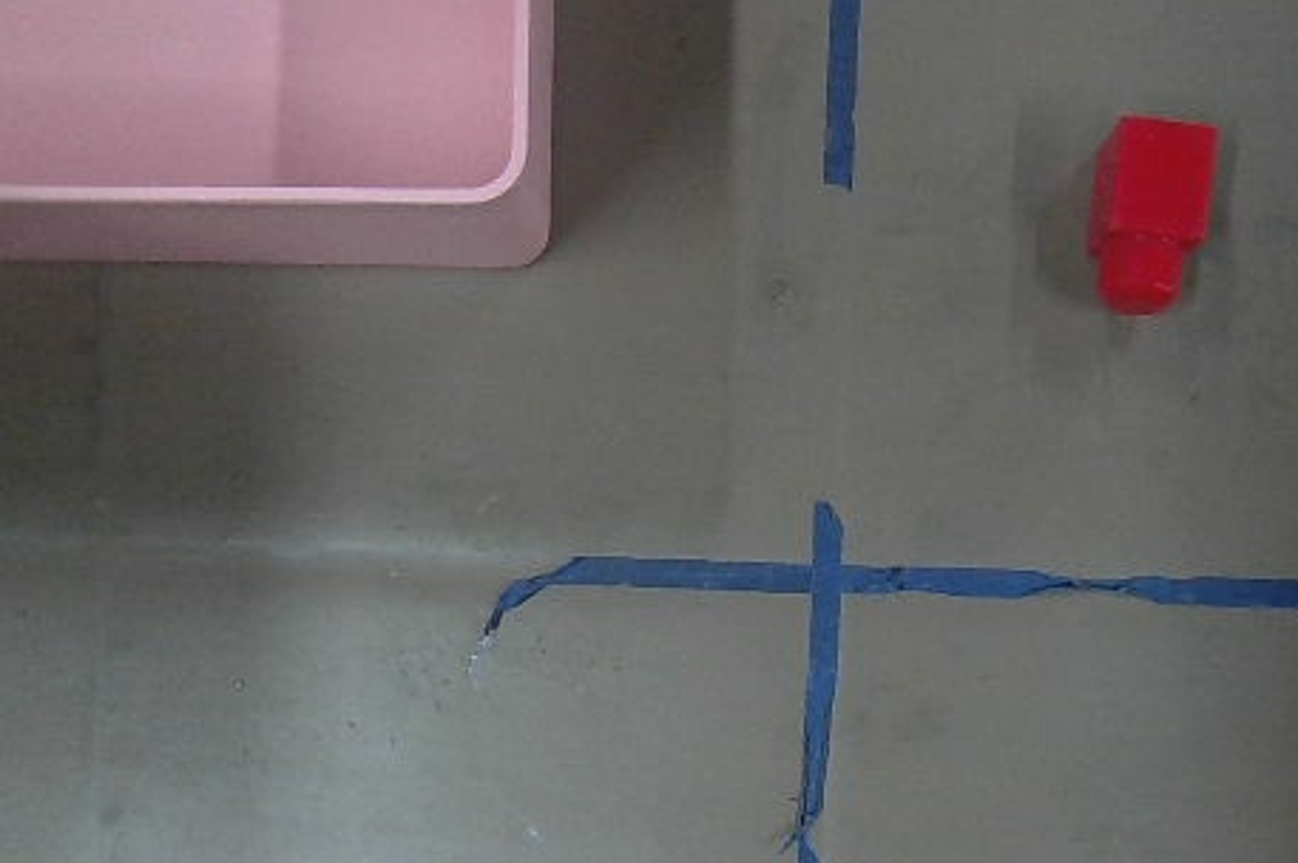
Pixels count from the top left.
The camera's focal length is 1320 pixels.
In the real world, how wide is the red block, in cm? Just the number. 3.6
how big is the red block lengthwise
Give it in cm. Just the number. 6.1
